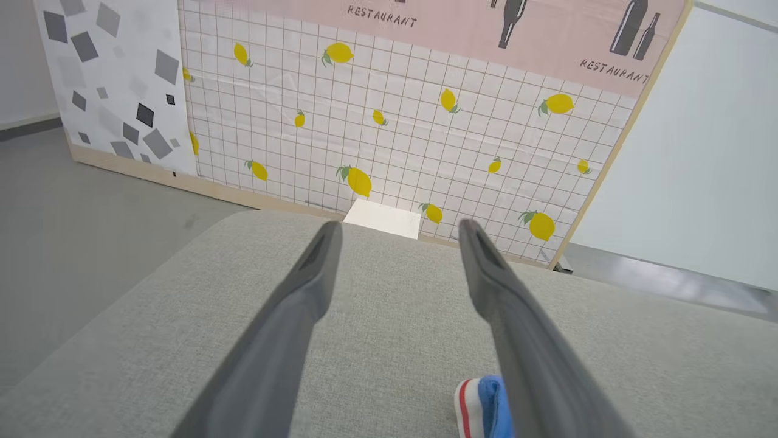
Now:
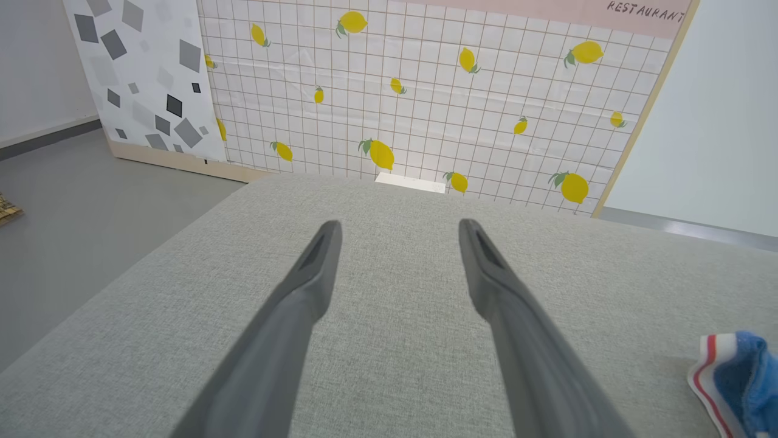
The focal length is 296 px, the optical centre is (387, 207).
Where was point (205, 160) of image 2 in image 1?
[174, 173]
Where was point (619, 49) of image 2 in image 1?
[588, 103]
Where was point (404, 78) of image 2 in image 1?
[386, 111]
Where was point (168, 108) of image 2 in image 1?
[138, 117]
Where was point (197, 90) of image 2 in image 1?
[171, 102]
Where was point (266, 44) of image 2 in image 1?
[249, 63]
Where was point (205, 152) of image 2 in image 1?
[175, 164]
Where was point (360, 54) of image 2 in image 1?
[344, 84]
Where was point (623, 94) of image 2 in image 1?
[590, 144]
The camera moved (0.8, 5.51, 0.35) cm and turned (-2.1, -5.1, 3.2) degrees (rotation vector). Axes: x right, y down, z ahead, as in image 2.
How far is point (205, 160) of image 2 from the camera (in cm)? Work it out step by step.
Match in image 1: (174, 173)
Lens distortion: small
Corrected for the turn = (174, 173) rotated by (2.1, 5.1, -3.2) degrees = (209, 175)
Disparity in y = 175 − 160 = 15 px
Pixels from centre = 175 − 207 = -32 px
Depth = (focal length × move down − pixels from centre × move ahead) / disparity = (296 × 5.51 − (-32) × 0.35) / 15 = (1630.96 − (-11.2)) / 15 = 1642.16 / 15 = 109.5 cm
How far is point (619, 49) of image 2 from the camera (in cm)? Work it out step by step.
Match in image 1: (588, 103)
Lens distortion: too large to triangulate
Depth by eye ≈ 68.6 cm
